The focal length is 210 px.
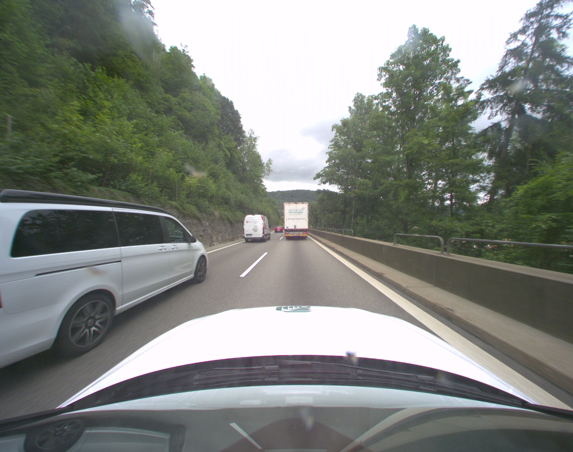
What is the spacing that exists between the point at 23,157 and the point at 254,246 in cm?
1157

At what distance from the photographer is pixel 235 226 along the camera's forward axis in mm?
23442

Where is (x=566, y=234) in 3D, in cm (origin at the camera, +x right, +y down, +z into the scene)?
(883, 31, 685)

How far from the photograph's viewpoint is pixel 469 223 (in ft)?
38.8

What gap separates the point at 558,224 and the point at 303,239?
17.3m

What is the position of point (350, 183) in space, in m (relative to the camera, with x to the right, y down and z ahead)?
(9.32, -6.23, 33.23)

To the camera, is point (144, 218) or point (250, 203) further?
point (250, 203)

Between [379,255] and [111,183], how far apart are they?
422 inches

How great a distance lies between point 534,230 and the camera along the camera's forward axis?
8.46m

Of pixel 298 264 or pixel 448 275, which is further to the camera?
pixel 298 264

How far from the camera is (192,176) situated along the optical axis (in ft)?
52.4

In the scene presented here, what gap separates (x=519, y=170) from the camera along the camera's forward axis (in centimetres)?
1300

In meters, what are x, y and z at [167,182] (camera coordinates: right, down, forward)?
(-7.09, -2.42, 12.32)

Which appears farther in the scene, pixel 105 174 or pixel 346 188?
pixel 346 188

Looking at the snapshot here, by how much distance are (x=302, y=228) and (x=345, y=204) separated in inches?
835

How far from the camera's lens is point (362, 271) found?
697cm

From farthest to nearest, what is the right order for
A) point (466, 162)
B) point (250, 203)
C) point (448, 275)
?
point (250, 203) → point (466, 162) → point (448, 275)

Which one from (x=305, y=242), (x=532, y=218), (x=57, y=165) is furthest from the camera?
(x=305, y=242)

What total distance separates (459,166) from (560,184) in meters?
6.21

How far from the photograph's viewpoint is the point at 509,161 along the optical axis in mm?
12809

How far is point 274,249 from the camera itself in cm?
1348

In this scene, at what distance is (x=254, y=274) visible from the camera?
6.64m

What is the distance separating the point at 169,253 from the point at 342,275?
4.56 m
